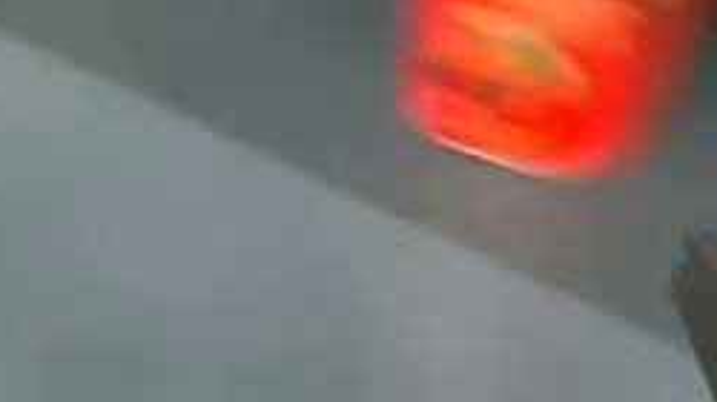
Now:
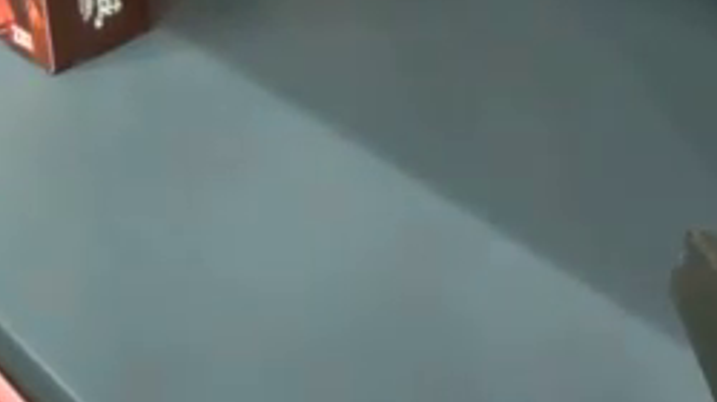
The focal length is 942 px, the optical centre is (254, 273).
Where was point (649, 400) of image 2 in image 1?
[298, 227]
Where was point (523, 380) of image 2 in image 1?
[194, 224]
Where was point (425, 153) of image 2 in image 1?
[124, 60]
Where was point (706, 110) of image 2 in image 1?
[369, 5]
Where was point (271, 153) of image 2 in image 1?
out of view
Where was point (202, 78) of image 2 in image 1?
out of view
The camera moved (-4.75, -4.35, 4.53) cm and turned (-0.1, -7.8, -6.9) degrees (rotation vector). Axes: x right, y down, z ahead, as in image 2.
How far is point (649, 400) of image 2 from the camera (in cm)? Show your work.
Match in image 1: (298, 227)
Lens distortion: small
Corrected for the turn = (298, 227) rotated by (0.1, 7.8, 6.9) degrees = (433, 238)
Parallax in x = 433 − 649 = -216 px
Pixels from centre = 433 − 254 = 179 px
Depth = (focal length × move right − pixels from centre × move ahead) / parallax = (942 × (-4.75) − 179 × 4.53) / (-216) = (-4474.5 − 810.87) / (-216) = -5285.37 / (-216) = 24.5 cm
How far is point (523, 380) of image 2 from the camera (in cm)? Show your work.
Match in image 1: (194, 224)
Lens distortion: small
Corrected for the turn = (194, 224) rotated by (0.1, 7.8, 6.9) degrees = (329, 223)
Parallax in x = 329 − 523 = -194 px
Pixels from centre = 329 − 254 = 75 px
Depth = (focal length × move right − pixels from centre × move ahead) / parallax = (942 × (-4.75) − 75 × 4.53) / (-194) = (-4474.5 − 339.75) / (-194) = -4814.25 / (-194) = 24.8 cm
